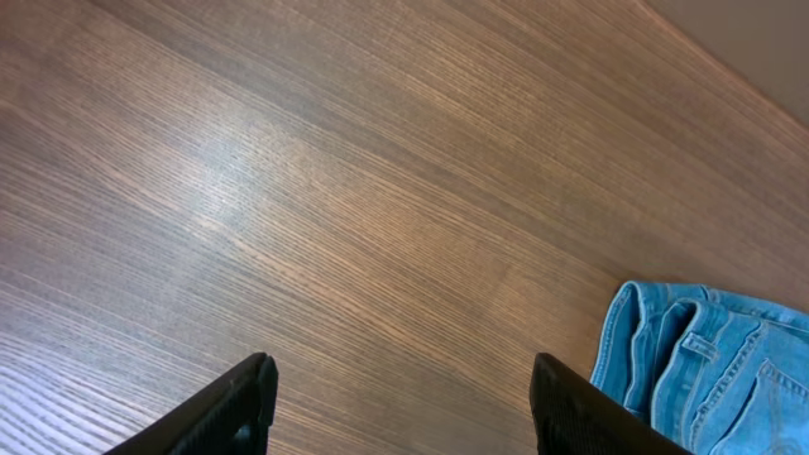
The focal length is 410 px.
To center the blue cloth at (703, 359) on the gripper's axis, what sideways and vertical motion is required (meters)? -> Right: 0.268 m, then down: 0.194 m
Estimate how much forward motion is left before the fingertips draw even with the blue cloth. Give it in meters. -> About 0.206 m
